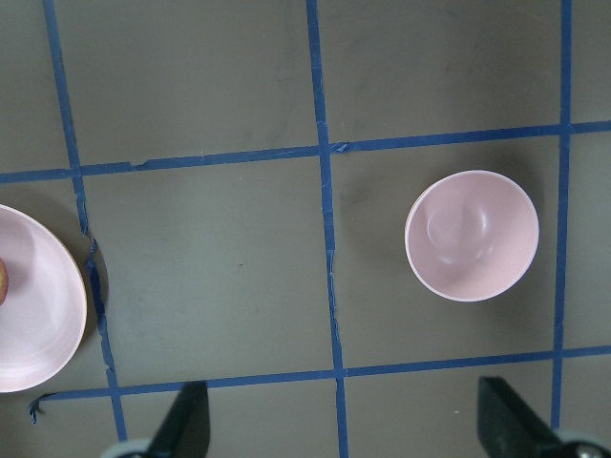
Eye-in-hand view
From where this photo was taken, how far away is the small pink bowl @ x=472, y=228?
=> Its depth is about 43.5 centimeters.
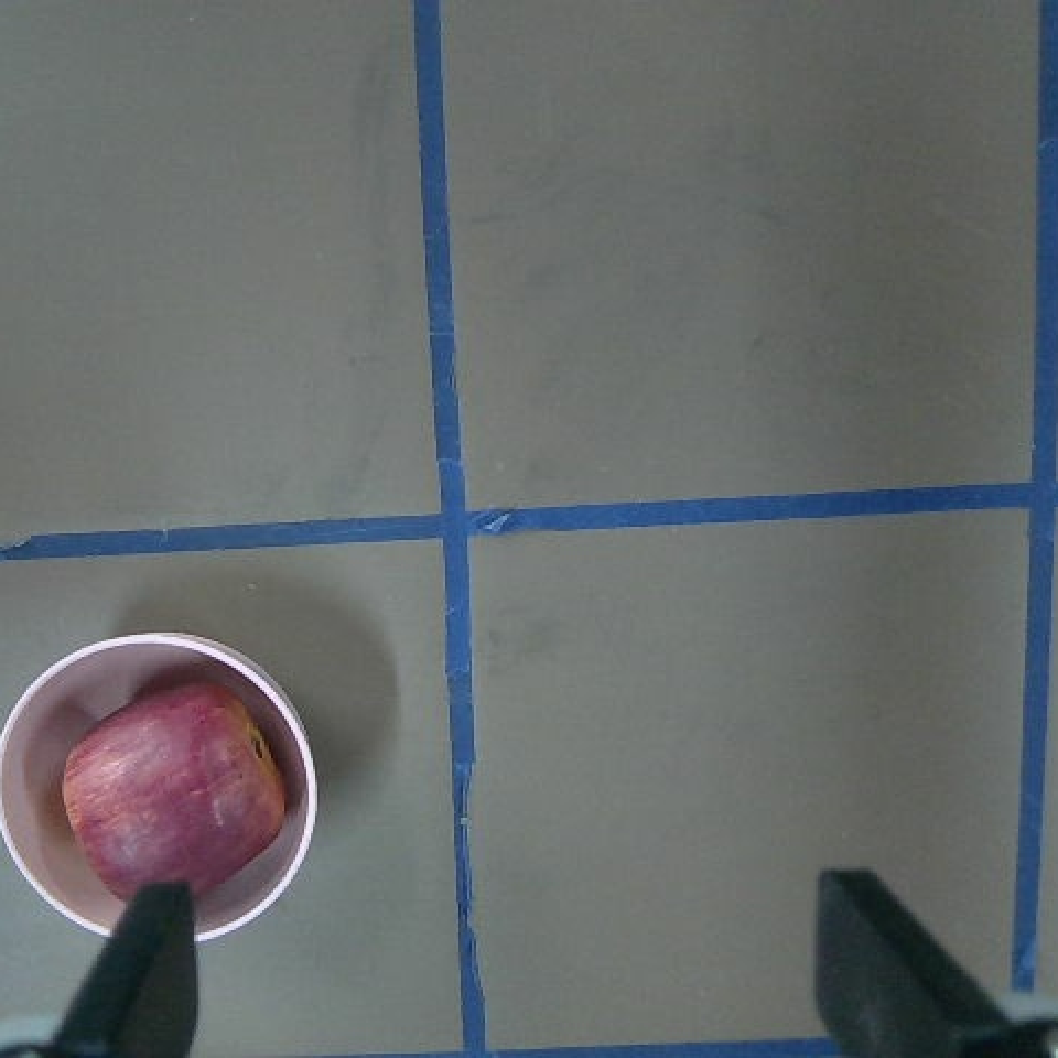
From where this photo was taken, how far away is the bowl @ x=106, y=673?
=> Its depth is about 40.2 centimeters.
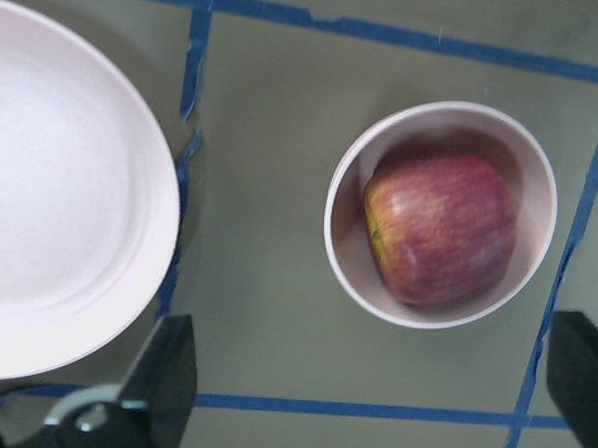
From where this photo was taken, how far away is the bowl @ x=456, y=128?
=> Its depth is about 30.2 centimeters.
